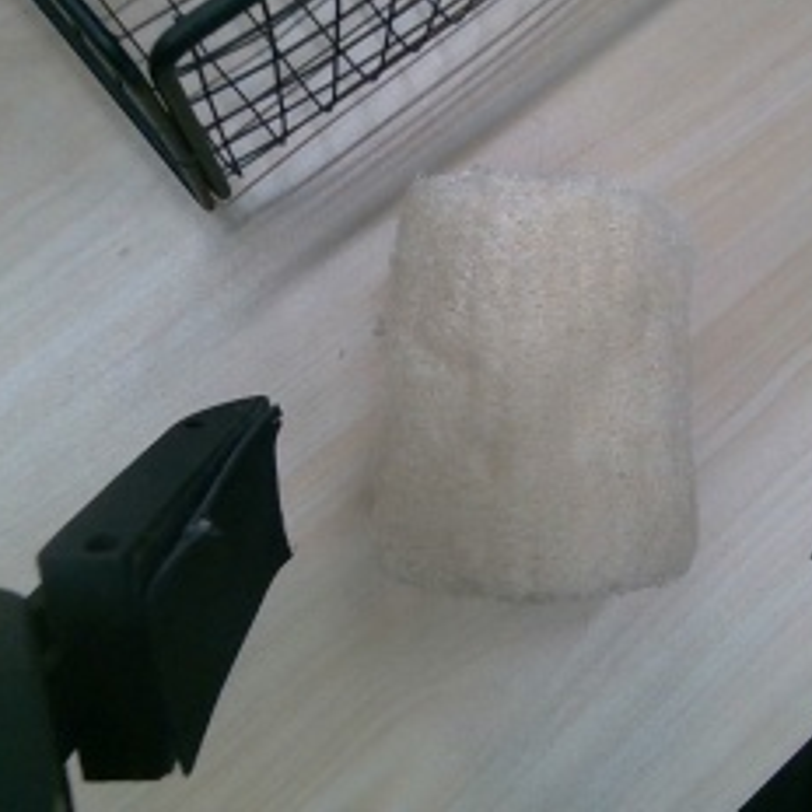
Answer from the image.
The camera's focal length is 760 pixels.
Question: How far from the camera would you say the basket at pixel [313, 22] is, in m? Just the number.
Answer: 0.18

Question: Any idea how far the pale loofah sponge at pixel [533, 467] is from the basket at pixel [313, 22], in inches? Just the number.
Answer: 5

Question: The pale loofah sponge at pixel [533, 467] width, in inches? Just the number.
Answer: 2

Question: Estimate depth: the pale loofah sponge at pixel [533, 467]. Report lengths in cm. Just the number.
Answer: 13

